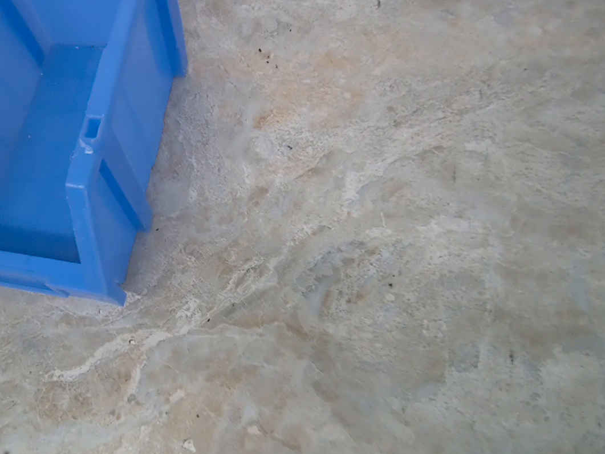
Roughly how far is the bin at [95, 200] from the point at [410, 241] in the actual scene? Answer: around 8.4 inches
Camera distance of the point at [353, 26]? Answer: around 14.4 inches
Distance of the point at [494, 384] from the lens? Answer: around 10.5 inches
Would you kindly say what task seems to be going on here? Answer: No task is clearly under way in this view.
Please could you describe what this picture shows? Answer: A blue plastic bin sits at the upper left on a worn, mottled grey and beige surface that is otherwise mostly bare.
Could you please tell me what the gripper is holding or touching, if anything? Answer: Nothing that can be seen
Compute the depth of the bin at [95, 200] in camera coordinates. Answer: around 7.2 inches
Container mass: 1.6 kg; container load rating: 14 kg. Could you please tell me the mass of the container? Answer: 1.6 kg
